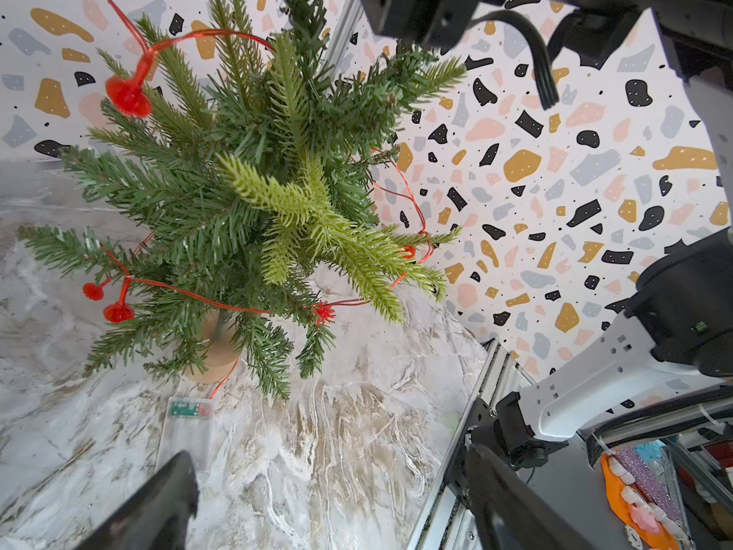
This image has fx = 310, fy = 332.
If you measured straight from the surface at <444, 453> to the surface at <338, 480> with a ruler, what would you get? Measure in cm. 20.5
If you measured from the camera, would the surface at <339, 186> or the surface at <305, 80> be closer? surface at <305, 80>
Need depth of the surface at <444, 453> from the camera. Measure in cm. 52.3
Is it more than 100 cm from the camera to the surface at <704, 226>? No.
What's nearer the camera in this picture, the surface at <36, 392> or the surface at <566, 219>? surface at <36, 392>
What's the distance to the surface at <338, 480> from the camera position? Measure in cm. 40.0
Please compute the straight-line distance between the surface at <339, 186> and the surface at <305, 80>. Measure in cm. 6.5
